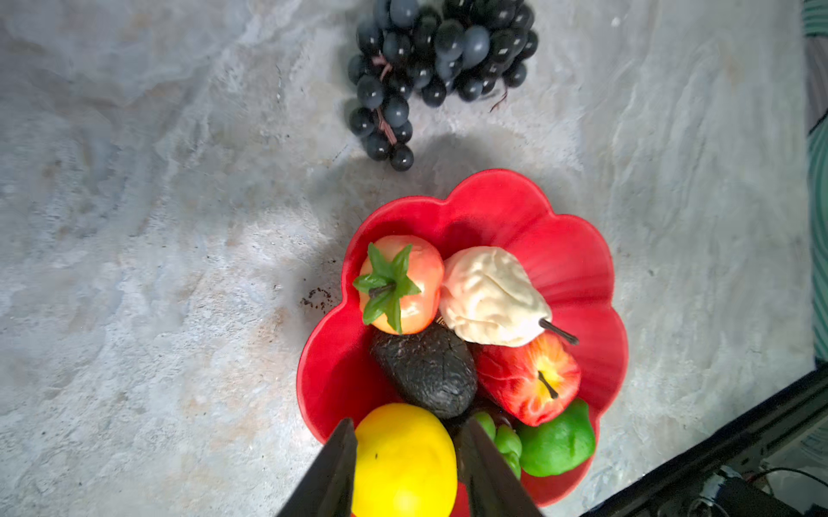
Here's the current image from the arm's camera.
(1) what's the side-to-side gap from the fingers to the scalloped red plastic bowl @ <578, 269>
A rough figure will do.
Solution: 0.14 meters to the right
(2) Question for the scene: gripper goes 0.3 meters ahead in its facing direction — is the scalloped red plastic bowl @ <578, 269> still beyond it? (yes/no)
Solution: No
